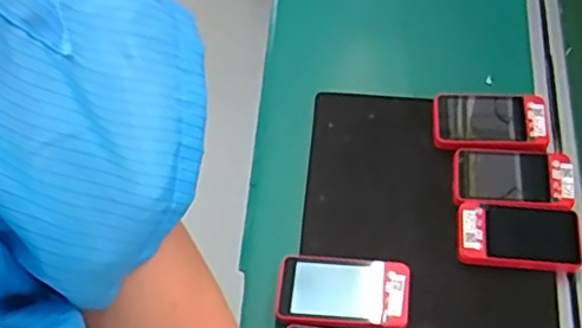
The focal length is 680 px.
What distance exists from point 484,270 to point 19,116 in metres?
0.475

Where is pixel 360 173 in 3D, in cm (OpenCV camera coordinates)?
(7.2, 1.0, 69.6)

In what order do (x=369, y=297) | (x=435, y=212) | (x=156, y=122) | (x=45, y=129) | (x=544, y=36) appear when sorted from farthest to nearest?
1. (x=544, y=36)
2. (x=435, y=212)
3. (x=369, y=297)
4. (x=156, y=122)
5. (x=45, y=129)

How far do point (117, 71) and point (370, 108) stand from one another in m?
0.448

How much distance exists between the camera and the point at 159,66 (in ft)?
1.074

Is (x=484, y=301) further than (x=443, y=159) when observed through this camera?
No

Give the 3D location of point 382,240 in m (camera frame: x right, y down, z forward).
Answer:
(0.091, 0.076, 0.659)

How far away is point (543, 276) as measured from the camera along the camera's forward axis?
620 mm

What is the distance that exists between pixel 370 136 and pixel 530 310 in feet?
0.797

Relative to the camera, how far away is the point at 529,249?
62.8 centimetres

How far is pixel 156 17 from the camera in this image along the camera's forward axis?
1.097ft

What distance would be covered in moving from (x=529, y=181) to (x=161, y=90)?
18.61 inches

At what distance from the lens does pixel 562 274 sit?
61.8 centimetres

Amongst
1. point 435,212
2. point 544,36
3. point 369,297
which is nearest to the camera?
point 369,297

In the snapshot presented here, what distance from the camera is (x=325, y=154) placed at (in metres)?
0.704

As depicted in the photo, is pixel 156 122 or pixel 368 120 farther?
pixel 368 120

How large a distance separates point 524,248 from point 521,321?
0.071 meters

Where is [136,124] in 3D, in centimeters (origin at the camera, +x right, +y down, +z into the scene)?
(-6.7, -1.7, 31.4)

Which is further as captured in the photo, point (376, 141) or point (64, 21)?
point (376, 141)

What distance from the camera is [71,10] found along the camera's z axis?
31.0 centimetres

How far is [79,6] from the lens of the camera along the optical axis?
313 millimetres

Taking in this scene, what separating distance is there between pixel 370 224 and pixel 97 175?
41.2 cm

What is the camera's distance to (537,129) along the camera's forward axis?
0.699m
